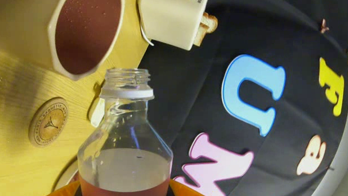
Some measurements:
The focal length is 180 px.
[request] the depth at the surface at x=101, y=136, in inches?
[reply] 3.8
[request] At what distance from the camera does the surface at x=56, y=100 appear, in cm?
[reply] 20.2
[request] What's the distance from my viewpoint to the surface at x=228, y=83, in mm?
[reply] 710
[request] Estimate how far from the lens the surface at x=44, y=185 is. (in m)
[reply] 0.222
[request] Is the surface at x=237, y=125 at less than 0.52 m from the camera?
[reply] no
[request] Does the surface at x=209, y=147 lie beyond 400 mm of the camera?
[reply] yes
